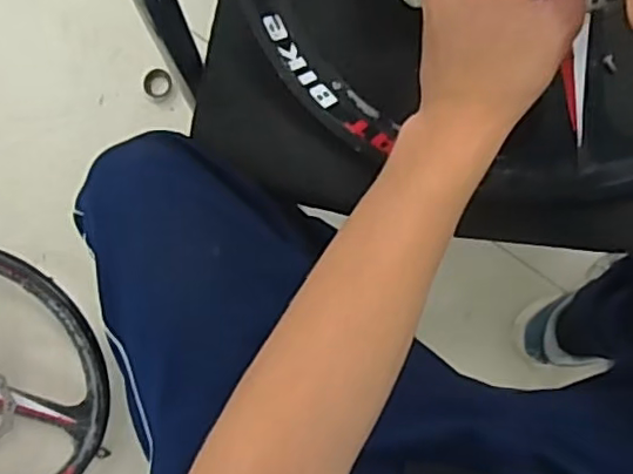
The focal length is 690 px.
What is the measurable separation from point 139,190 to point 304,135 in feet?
0.440

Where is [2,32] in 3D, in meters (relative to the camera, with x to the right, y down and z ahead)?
(-0.482, -0.313, 1.059)

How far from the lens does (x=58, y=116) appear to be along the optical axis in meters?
1.038

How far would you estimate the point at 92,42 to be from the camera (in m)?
1.019

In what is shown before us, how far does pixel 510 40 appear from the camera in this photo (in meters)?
0.351

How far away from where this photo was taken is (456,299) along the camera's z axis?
0.959 metres

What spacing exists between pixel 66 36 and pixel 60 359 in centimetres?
51.2

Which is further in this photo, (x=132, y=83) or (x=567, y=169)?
(x=132, y=83)

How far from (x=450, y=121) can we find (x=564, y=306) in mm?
583

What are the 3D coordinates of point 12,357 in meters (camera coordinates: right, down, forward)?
(-0.485, 0.192, 1.065)

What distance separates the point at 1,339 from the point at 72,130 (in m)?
0.348

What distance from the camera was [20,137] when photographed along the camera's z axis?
1.043 metres

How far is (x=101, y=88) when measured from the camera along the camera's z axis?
3.349 ft

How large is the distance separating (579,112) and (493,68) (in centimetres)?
15.1

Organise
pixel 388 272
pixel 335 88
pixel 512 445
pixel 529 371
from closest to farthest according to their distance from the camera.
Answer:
pixel 388 272 < pixel 512 445 < pixel 335 88 < pixel 529 371

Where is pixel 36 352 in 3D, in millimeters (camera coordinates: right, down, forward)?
(-457, 189, 1093)

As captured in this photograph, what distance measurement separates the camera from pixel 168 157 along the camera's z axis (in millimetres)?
518

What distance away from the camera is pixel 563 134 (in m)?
0.491

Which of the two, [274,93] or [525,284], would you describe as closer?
[274,93]

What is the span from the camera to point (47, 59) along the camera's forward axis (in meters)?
1.036

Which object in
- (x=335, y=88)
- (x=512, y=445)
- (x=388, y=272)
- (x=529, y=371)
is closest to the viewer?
(x=388, y=272)

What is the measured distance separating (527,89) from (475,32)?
45mm

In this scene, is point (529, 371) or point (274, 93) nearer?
point (274, 93)
